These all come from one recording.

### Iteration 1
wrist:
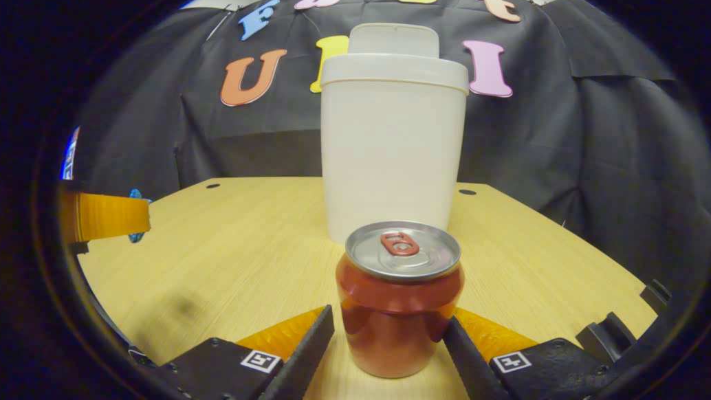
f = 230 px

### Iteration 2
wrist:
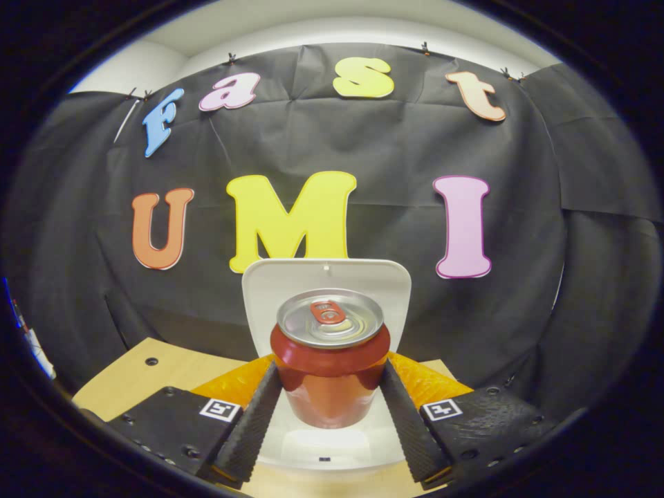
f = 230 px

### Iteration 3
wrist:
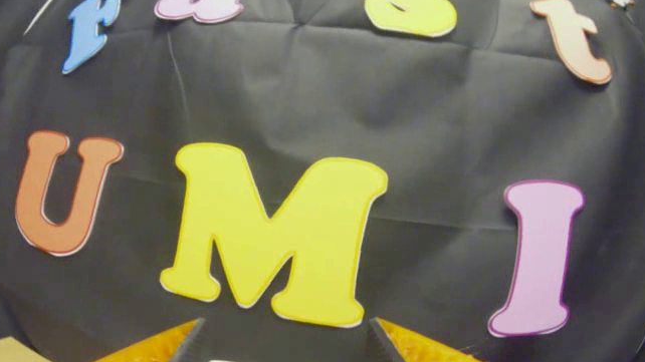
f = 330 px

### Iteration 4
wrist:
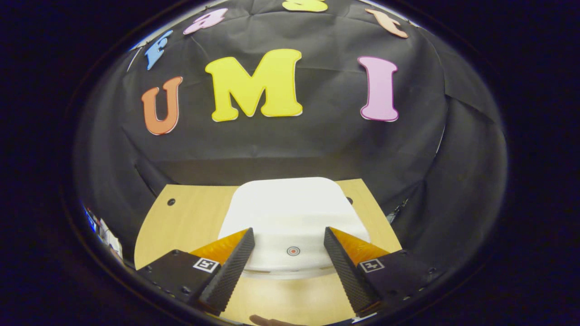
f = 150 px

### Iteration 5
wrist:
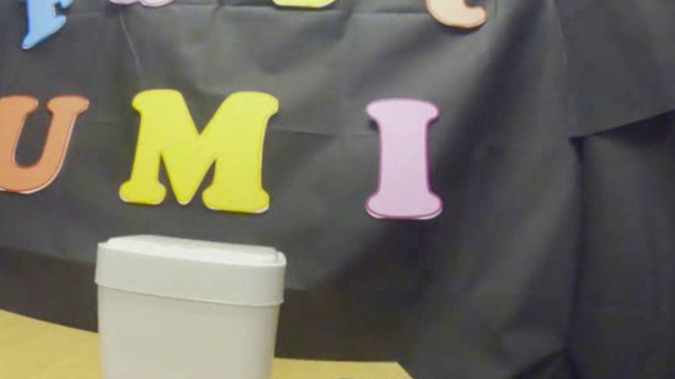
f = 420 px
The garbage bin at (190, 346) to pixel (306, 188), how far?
566 mm
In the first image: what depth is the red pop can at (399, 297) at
81 mm
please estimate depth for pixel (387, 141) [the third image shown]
506 mm
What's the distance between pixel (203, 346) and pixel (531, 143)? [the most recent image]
852 mm
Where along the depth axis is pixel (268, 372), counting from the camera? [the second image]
105 mm
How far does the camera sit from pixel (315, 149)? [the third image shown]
506 mm
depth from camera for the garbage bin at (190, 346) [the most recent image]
357 mm
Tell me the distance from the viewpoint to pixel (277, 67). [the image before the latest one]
372 mm
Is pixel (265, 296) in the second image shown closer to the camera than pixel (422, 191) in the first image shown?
Yes
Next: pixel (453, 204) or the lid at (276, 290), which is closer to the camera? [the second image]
The lid at (276, 290)
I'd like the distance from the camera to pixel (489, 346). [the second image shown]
527 mm
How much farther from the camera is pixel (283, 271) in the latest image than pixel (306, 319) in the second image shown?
305 mm
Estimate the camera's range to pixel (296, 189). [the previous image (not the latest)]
265 mm
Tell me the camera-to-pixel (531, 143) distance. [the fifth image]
899 mm
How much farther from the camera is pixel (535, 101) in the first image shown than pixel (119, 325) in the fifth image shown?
188 mm
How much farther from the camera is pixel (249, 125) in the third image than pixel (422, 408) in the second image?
455 mm
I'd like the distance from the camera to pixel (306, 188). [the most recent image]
891 mm
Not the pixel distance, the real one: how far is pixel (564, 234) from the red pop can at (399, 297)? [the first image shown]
442 mm
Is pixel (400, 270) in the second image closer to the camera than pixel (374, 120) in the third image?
Yes
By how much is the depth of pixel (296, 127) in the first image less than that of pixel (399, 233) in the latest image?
131 mm
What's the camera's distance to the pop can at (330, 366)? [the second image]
89 mm
